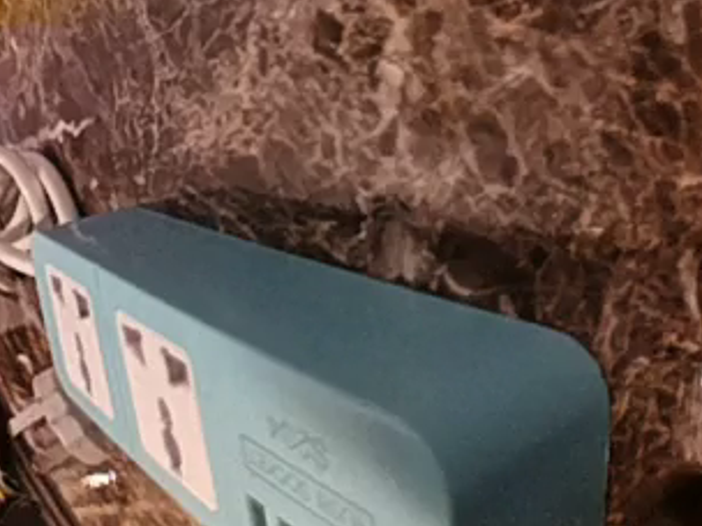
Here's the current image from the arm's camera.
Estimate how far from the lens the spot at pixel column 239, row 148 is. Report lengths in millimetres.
162 mm
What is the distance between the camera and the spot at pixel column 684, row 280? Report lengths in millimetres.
89 mm
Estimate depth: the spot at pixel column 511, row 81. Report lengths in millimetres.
102 mm
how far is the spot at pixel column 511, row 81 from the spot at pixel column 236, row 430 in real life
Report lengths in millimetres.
68 mm
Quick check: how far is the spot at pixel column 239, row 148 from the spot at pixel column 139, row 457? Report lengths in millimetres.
73 mm
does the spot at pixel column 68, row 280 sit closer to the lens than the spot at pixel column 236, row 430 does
No
